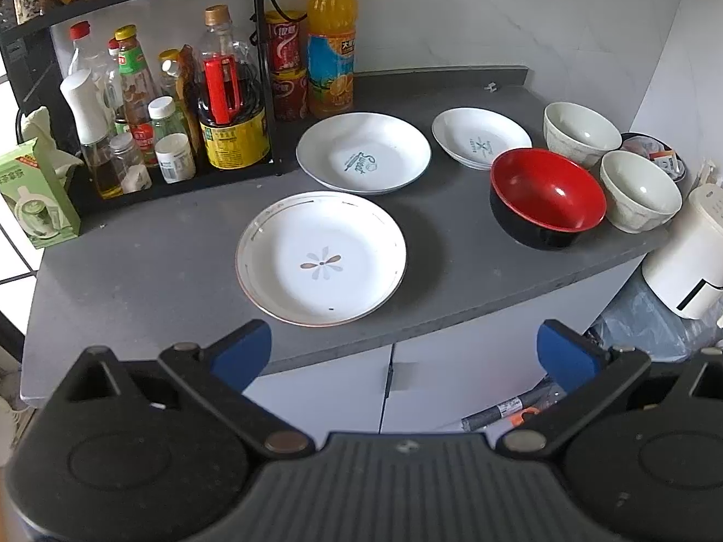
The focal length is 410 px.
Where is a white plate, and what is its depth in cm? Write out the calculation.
Pixel: (318, 259)
Opposite edges: (236, 258), (406, 258)
Span in pixels = 406 - 236 = 170 px
Real span ≈ 20.4 cm
Depth = focal length × real span / span in pixels = 410 × 20.4 / 170 = 49.2 cm
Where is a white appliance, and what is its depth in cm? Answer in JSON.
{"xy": [712, 234], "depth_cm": 66.1}
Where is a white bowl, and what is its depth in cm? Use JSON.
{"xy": [646, 183], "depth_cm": 62.4}
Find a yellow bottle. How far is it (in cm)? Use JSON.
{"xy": [330, 3], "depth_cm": 56.5}
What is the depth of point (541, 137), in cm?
76.7
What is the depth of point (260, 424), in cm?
6.3
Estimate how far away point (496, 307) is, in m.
0.505
